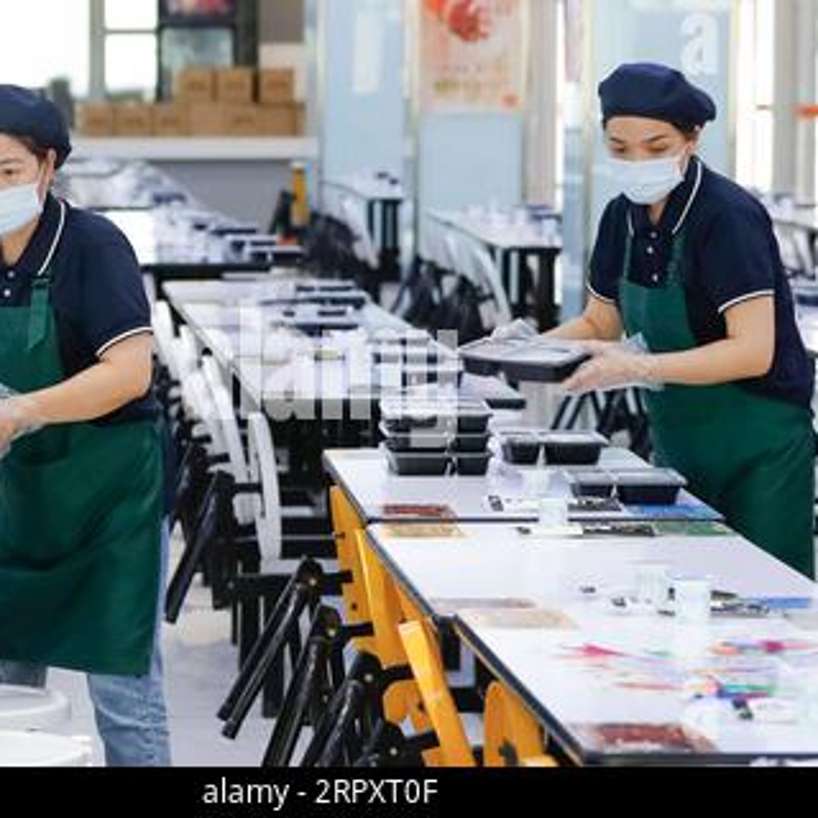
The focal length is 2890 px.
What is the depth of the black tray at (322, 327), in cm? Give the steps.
Opposite edges: (288, 328), (358, 324)
True size: about 20.8 cm
Size in the image = sqrt((358 - 288)^2 + (328 - 324)^2) = 70 px
Distance from the camera = focal length * true size / size in the image = 2890 * 20.8 / 70 = 858.7 cm
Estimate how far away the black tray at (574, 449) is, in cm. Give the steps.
Opposite edges: (541, 445), (607, 445)
True size: about 12.8 cm
Size in the image = 607 - 541 = 66 px
Distance from the camera = focal length * true size / size in the image = 2890 * 12.8 / 66 = 560.5 cm
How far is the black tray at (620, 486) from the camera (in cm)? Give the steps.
Opposite edges: (570, 486), (684, 486)
True size: about 20.7 cm
Size in the image = 684 - 570 = 114 px
Distance from the camera = focal length * true size / size in the image = 2890 * 20.7 / 114 = 524.8 cm
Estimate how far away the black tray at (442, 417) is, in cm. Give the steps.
Opposite edges: (380, 414), (492, 416)
True size: about 22.3 cm
Size in the image = sqrt((492 - 380)^2 + (416 - 414)^2) = 112 px
Distance from the camera = focal length * true size / size in the image = 2890 * 22.3 / 112 = 575.4 cm
